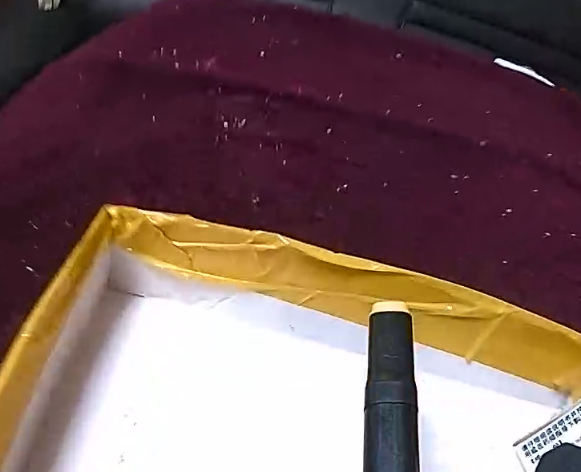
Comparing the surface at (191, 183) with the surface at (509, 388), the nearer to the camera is the surface at (509, 388).
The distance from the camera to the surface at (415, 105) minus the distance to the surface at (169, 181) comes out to 12.9 centimetres.
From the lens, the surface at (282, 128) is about 33.0 centimetres away.
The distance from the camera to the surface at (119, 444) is 15.5 centimetres.
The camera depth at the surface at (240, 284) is 19.3 centimetres.
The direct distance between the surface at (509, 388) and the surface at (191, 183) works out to 19.4 centimetres.
